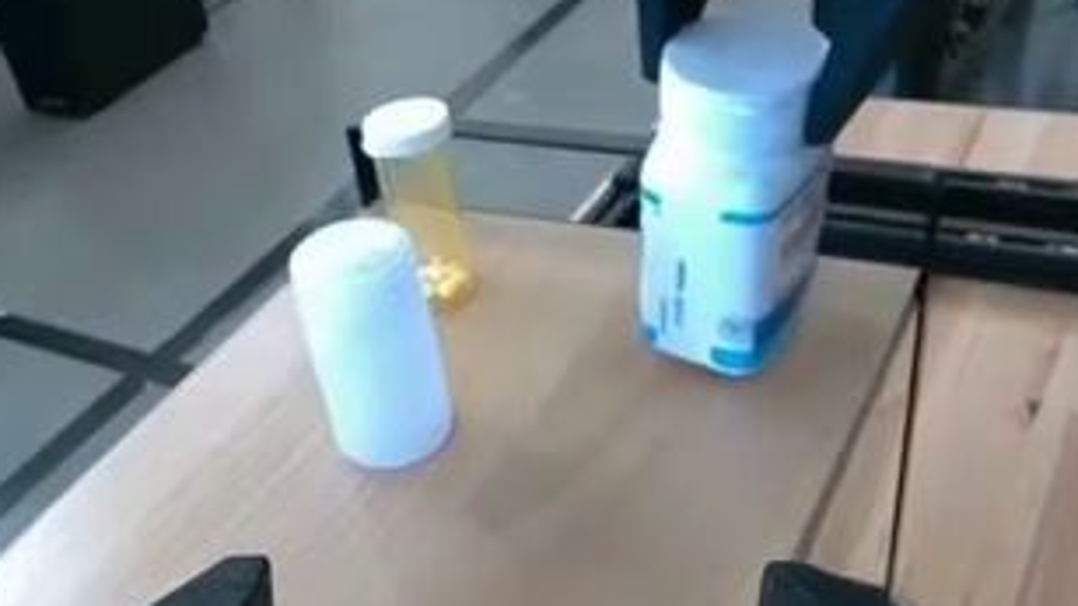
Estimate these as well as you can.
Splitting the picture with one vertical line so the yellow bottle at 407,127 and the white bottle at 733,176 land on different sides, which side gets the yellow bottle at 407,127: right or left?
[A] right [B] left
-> B
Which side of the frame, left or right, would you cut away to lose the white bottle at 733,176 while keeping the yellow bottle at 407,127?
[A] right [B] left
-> A
